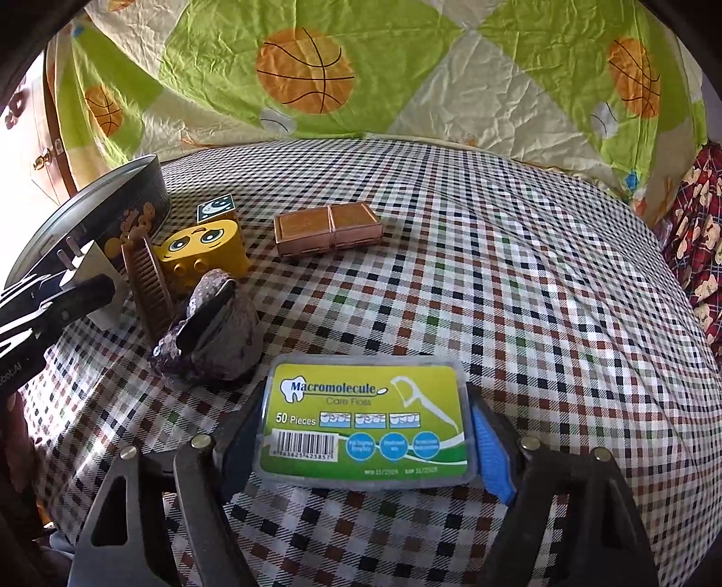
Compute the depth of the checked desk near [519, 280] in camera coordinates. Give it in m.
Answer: 0.176 m
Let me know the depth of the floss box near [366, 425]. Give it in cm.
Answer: 8.8 cm
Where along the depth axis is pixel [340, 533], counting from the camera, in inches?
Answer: 3.2 in
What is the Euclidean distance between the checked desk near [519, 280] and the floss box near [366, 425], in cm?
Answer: 15.3 cm
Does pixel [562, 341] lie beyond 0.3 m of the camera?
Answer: no
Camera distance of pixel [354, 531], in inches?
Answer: 3.2 in
